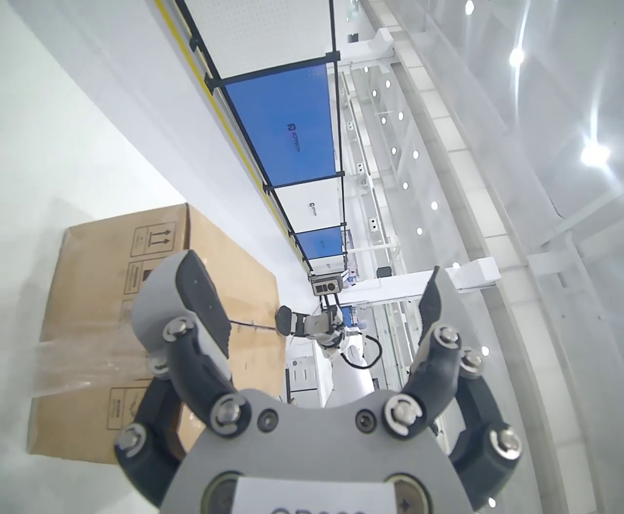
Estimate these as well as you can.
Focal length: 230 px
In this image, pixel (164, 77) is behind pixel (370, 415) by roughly 135 centimetres.
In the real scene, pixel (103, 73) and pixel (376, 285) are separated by 650 centimetres, point to point.
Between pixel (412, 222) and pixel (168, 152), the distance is 813 centimetres.
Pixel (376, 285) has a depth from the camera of 667 centimetres.
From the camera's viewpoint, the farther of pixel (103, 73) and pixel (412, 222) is pixel (412, 222).
